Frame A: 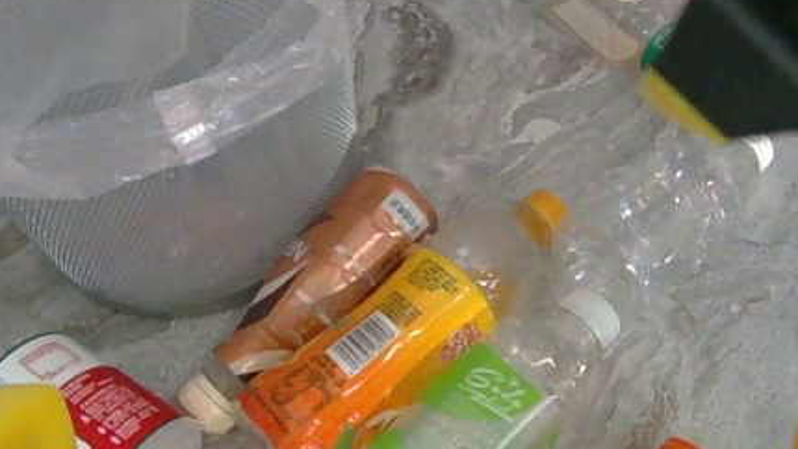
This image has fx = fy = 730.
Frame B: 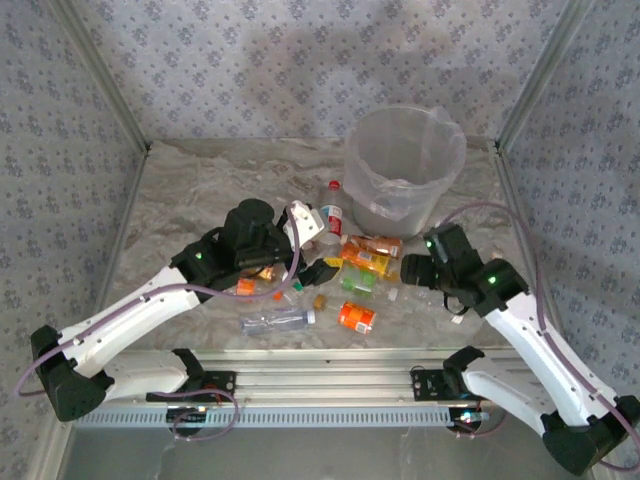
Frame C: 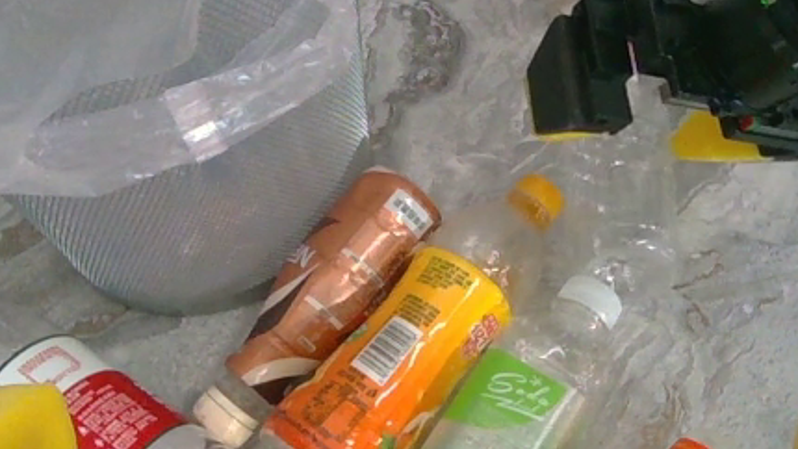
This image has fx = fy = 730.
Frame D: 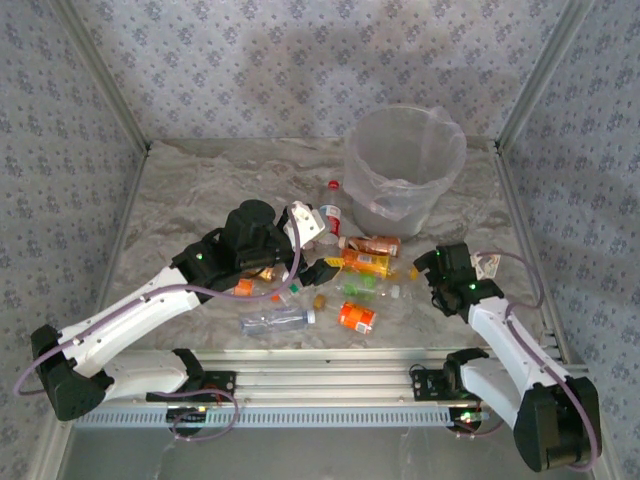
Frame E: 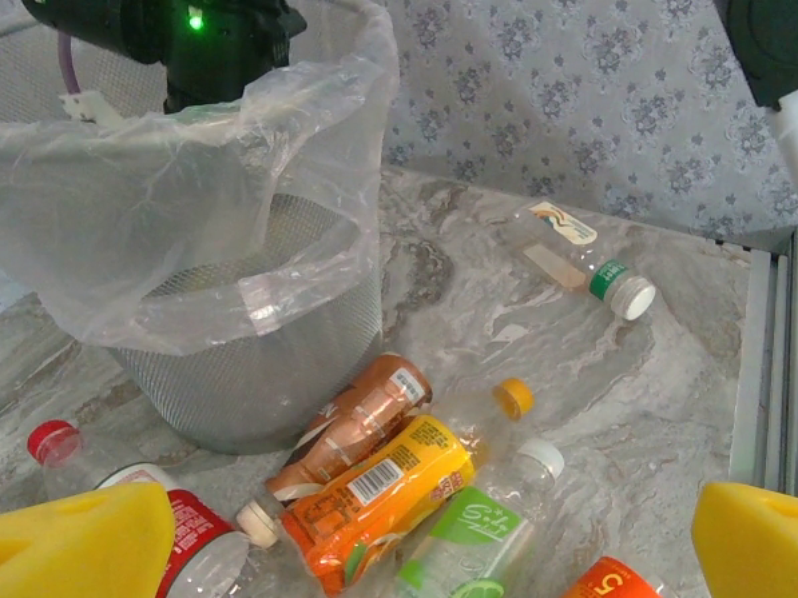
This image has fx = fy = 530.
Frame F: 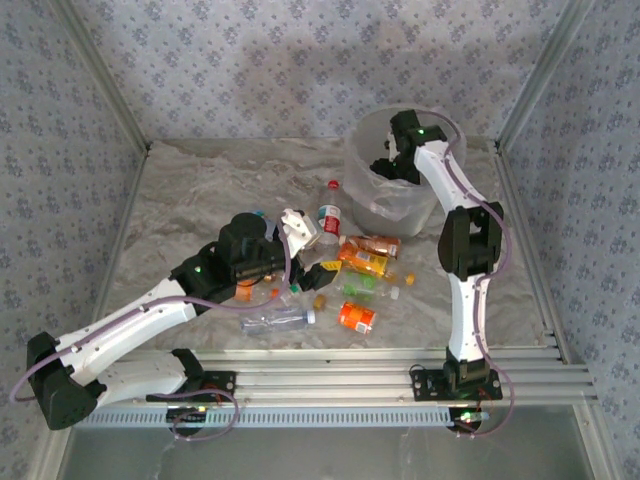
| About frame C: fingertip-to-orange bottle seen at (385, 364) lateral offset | 2cm left |
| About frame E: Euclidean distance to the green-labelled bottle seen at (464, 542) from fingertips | 24cm |
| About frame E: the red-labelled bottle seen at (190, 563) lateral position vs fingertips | 14cm left |
